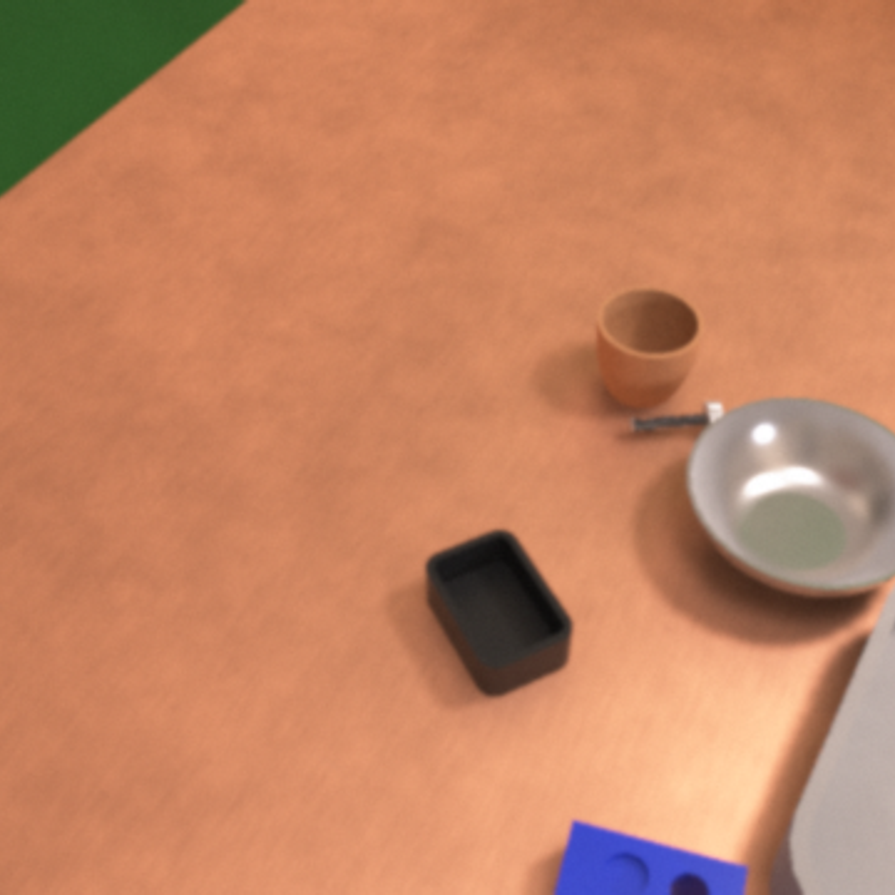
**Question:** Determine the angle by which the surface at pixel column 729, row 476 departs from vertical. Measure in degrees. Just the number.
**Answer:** 47

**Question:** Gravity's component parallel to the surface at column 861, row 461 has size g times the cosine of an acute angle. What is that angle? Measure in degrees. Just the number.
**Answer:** 38

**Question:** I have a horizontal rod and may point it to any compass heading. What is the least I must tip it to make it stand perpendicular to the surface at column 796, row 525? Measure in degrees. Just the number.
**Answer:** 90

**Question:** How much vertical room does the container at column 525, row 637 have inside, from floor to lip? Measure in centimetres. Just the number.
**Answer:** 2.7

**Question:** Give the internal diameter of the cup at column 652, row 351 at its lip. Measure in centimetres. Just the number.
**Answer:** 6.7

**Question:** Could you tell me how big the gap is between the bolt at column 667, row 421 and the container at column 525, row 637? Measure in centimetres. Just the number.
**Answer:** 13.7

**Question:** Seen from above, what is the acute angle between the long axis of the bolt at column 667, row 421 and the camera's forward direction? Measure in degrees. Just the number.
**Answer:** 84

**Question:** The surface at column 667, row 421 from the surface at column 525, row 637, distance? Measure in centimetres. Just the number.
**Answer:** 20.0

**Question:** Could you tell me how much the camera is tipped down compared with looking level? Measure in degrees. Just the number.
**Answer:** 48

